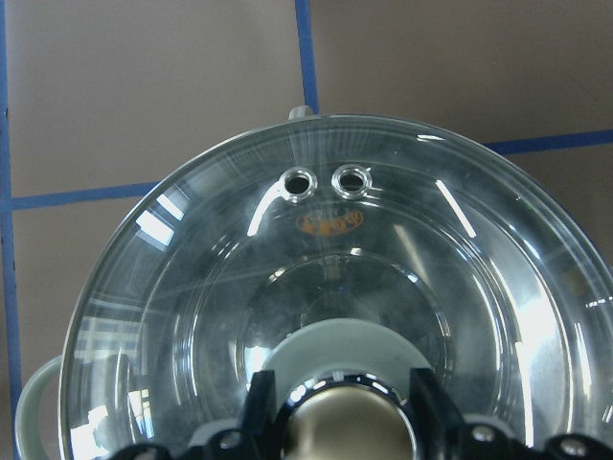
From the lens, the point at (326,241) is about 21.9 cm away.
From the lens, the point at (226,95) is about 33.7 cm away.
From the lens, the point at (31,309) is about 33.6 cm away.
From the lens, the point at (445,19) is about 33.0 cm away.
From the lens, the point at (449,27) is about 32.9 cm away.
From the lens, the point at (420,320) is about 21.9 cm away.
